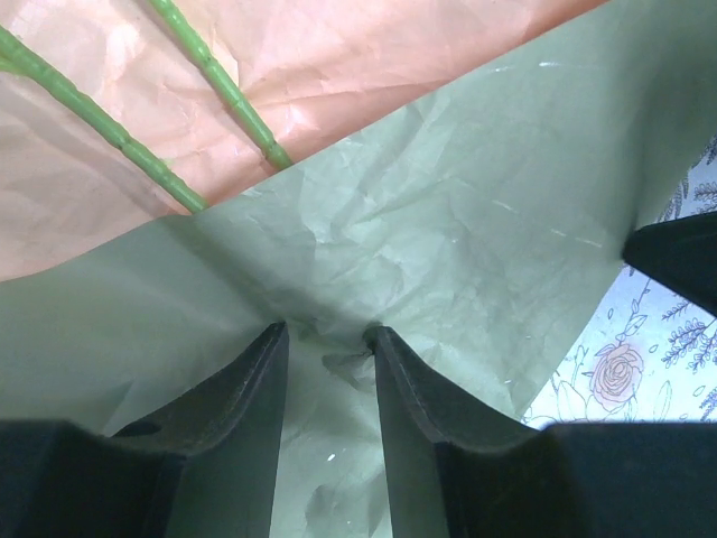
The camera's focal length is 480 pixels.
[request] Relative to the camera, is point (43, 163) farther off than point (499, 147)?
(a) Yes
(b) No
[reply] b
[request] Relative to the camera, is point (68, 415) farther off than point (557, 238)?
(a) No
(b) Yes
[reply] a
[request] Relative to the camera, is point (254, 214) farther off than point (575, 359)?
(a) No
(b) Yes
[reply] a
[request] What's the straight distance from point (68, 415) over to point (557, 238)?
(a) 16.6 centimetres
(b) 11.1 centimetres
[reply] a
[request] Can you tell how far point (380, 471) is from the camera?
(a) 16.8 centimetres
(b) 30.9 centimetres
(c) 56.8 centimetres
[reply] a
